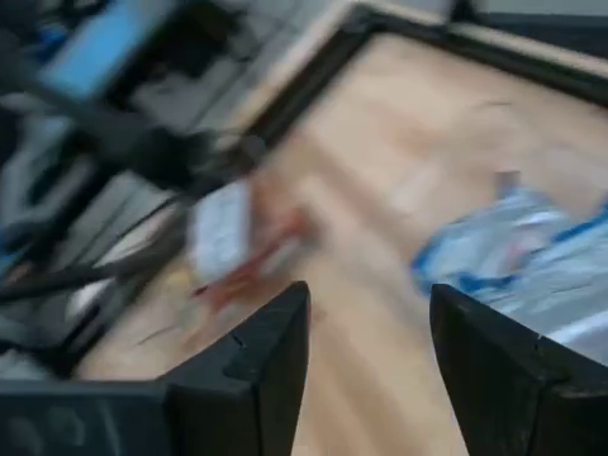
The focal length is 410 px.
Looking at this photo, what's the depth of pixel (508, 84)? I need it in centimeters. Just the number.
42.4
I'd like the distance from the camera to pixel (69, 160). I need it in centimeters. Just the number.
99.0
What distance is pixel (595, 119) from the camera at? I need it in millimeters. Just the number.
348
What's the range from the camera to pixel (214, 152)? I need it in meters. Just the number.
0.665
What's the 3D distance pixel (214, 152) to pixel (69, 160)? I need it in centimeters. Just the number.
51.7
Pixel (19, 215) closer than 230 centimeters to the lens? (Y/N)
Y.
